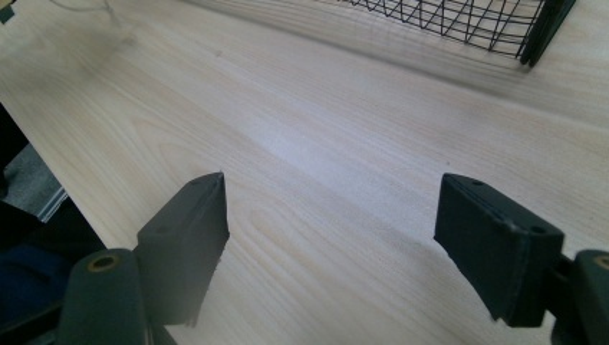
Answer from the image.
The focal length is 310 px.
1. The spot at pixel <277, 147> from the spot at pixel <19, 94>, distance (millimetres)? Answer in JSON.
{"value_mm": 312}
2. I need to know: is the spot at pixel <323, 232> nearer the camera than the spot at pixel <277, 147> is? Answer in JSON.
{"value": true}
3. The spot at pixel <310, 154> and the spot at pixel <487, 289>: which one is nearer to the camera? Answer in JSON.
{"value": "spot at pixel <487, 289>"}
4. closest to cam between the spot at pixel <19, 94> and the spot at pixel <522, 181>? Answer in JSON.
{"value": "spot at pixel <522, 181>"}
